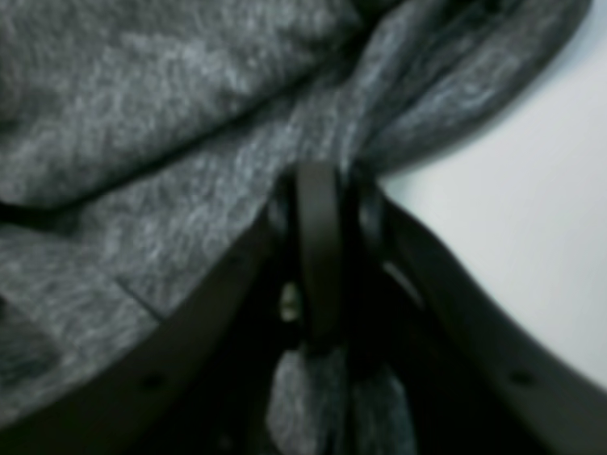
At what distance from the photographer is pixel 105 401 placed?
0.181 feet

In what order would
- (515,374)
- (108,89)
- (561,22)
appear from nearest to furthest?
(515,374)
(561,22)
(108,89)

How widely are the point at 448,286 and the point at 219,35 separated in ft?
0.284

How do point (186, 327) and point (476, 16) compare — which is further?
point (476, 16)

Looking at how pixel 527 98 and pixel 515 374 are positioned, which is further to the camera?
pixel 527 98

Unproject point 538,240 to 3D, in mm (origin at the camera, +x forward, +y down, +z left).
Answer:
(101, 3, -56)

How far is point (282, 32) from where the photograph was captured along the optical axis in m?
0.110

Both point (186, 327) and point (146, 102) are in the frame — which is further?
point (146, 102)

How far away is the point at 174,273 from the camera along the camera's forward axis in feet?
0.387

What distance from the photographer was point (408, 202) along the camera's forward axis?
108 mm

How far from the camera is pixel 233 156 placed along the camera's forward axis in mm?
117

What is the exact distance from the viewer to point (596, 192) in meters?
0.097

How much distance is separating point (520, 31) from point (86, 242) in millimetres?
125

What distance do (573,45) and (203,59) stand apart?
0.091 m

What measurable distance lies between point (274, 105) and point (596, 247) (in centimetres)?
8.6

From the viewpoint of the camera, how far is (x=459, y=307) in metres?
0.068

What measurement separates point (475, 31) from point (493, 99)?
17mm

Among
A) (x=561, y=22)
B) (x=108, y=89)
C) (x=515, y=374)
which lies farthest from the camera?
(x=108, y=89)

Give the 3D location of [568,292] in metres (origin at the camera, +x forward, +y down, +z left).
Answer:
(0.099, 0.015, -0.062)

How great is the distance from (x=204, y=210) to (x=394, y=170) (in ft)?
0.163

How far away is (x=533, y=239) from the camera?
10.2cm

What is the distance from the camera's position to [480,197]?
10.5 centimetres

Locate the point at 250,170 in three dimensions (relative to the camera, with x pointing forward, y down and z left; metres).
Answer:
(0.115, -0.015, 0.013)
